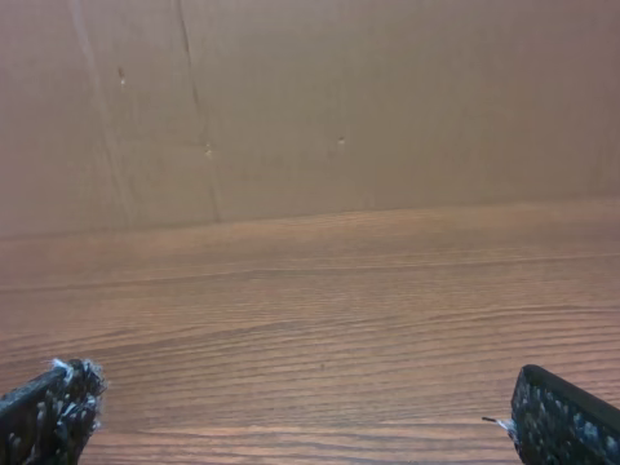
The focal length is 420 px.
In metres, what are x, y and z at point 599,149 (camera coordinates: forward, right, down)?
(0.575, 0.403, -0.116)

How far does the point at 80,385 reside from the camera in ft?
0.282

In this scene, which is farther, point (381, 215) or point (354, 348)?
point (381, 215)

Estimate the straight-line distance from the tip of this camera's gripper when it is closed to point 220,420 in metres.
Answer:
0.251

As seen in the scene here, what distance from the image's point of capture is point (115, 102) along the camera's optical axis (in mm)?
583

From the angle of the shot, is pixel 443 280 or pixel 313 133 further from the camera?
pixel 313 133

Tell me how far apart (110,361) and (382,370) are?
0.246 metres

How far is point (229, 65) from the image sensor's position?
21.85 inches

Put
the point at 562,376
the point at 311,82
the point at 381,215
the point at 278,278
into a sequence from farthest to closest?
1. the point at 381,215
2. the point at 311,82
3. the point at 278,278
4. the point at 562,376

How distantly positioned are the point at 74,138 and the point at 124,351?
0.370 metres

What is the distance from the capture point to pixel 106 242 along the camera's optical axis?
0.624 metres

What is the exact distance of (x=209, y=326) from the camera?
1.364 feet

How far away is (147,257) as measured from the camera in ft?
1.857

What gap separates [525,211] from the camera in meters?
0.577

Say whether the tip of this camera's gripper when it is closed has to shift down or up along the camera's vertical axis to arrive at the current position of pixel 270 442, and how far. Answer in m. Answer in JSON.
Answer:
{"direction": "down", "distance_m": 0.111}

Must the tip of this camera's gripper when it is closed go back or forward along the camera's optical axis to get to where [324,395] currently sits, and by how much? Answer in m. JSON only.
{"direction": "forward", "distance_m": 0.227}

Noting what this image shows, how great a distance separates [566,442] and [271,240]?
1.659 ft

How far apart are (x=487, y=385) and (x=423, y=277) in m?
0.157

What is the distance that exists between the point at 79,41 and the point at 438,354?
1.903 feet

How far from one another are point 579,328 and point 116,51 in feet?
2.031

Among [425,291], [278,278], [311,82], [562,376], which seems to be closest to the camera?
[562,376]

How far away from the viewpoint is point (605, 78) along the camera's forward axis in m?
0.535

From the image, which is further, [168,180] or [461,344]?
[168,180]

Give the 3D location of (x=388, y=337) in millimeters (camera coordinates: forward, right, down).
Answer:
(374, 70, 94)

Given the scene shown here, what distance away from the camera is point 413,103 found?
0.563m

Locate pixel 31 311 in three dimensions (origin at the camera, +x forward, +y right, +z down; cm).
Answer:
(47.3, -31.5, 9.0)

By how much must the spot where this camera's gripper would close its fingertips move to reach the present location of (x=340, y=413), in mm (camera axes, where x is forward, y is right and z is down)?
(211, 22, 98)
